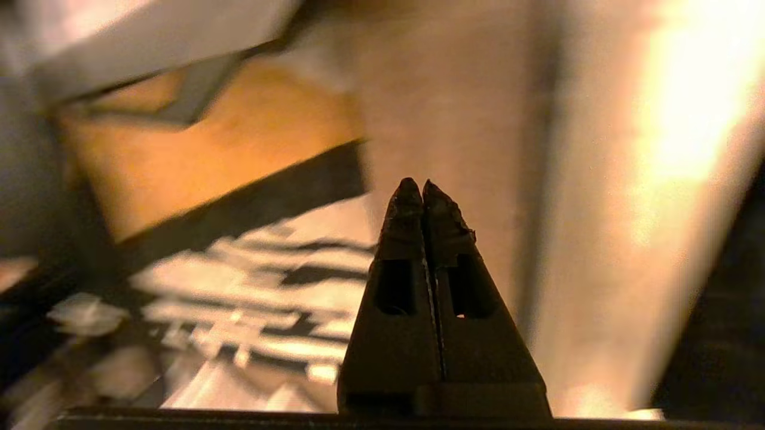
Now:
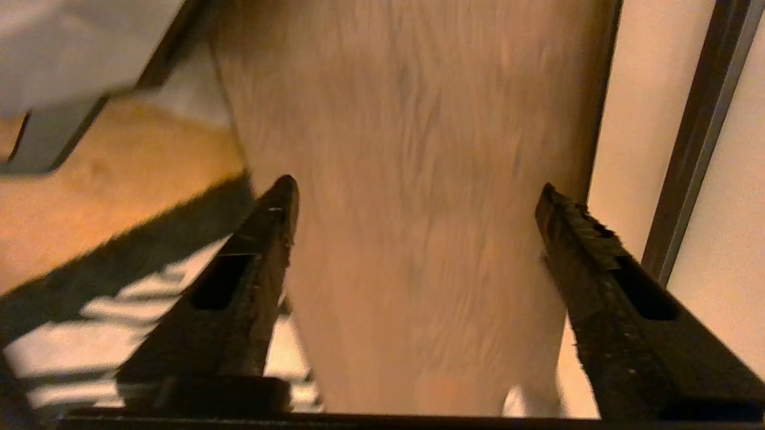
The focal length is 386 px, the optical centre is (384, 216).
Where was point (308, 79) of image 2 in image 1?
[434, 46]
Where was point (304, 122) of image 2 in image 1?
[423, 92]
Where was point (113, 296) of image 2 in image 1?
[235, 239]
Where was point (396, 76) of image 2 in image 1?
[533, 47]
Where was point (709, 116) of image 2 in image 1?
out of view
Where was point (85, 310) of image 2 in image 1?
[211, 248]
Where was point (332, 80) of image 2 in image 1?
[459, 48]
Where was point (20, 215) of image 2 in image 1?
[171, 159]
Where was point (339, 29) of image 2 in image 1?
out of view
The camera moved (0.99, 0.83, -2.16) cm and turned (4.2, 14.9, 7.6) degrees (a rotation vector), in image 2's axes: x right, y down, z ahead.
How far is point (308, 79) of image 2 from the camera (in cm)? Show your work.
Match in image 1: (434, 46)
Lens distortion: small
Without the rotation = (434, 46) rotated by (-4.2, -14.9, -7.6) degrees = (313, 79)
Shift in x = 313 - 308 = 5 px, too small to triangulate
Estimated depth: about 48.7 cm
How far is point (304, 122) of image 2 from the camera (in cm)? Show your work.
Match in image 1: (423, 92)
Lens distortion: small
Without the rotation = (423, 92) rotated by (-4.2, -14.9, -7.6) degrees = (308, 124)
Shift in x = 308 - 304 = 4 px, too small to triangulate
Estimated depth: about 51.3 cm
